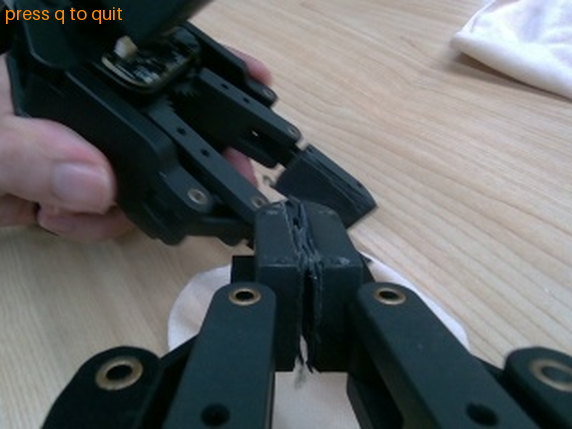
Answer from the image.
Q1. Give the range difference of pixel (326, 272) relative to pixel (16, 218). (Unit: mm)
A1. -102 millimeters

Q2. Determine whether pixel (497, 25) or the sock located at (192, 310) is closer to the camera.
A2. The sock located at (192, 310)

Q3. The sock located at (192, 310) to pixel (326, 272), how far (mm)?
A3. 108 millimeters

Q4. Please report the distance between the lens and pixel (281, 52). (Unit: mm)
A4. 313 millimeters

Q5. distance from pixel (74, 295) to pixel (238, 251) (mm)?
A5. 81 millimeters

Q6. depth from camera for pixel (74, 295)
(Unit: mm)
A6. 178 millimeters

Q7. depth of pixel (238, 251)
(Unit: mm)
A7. 185 millimeters

